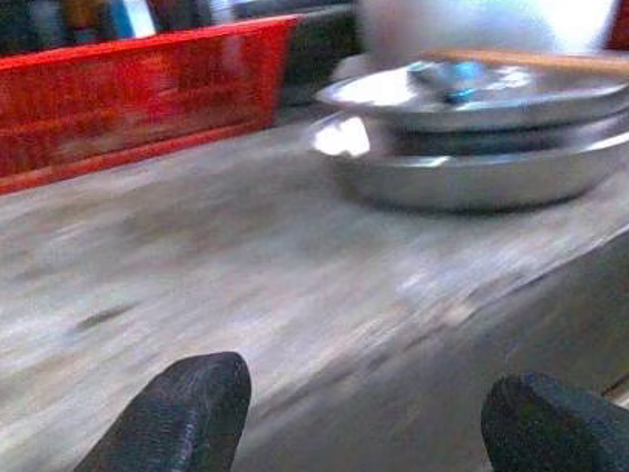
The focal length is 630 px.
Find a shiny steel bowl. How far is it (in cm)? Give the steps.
Position in the image: (544, 2)
Edge pixels: (359, 10), (614, 10)
Size in pixels = 614 − 359 = 255 px
Real size ≈ 20.1 cm
Depth = focal length × real size ÷ size in pixels = 630 × 20.1 ÷ 255 = 49.7 cm
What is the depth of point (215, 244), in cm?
29.6
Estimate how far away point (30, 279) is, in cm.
28.0
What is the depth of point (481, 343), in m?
0.220
